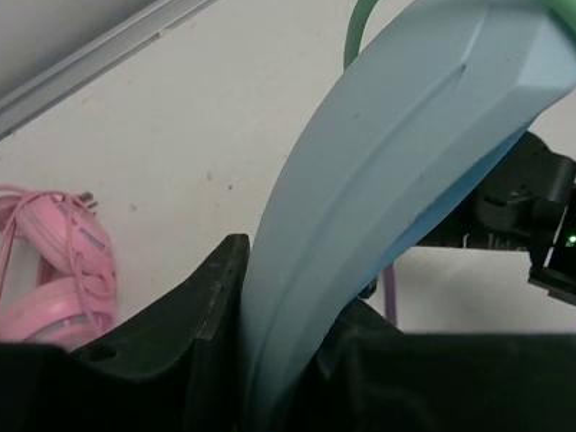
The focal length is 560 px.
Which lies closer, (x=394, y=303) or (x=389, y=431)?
(x=389, y=431)

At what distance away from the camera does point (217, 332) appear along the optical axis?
0.089 meters

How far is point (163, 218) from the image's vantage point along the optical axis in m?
0.609

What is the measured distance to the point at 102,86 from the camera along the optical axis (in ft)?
2.130

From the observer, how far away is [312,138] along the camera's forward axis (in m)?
0.092

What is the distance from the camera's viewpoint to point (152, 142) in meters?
0.632

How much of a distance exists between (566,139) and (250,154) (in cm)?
36.5

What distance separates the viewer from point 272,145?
63.2 centimetres

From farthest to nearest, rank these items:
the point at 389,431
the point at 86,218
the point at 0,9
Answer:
the point at 0,9
the point at 86,218
the point at 389,431

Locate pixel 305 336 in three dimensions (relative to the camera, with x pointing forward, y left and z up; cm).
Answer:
(8.3, -0.3, -1.8)

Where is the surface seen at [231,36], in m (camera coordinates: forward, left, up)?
(0.668, 0.068, 0.217)

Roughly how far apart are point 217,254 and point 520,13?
0.080m

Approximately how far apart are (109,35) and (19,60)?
0.359ft

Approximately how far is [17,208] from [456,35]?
20.99 inches

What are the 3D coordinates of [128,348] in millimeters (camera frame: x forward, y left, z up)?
(77, 22, -18)

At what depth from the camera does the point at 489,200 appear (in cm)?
37.7

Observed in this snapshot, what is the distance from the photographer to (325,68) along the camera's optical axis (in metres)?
0.658

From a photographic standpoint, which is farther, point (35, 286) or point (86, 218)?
point (35, 286)

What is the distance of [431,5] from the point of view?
3.36 inches

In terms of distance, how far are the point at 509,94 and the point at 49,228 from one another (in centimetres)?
49.1

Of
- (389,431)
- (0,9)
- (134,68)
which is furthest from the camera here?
(134,68)

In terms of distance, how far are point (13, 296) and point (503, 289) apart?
51.0cm

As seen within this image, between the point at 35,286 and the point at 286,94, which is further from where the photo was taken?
the point at 286,94
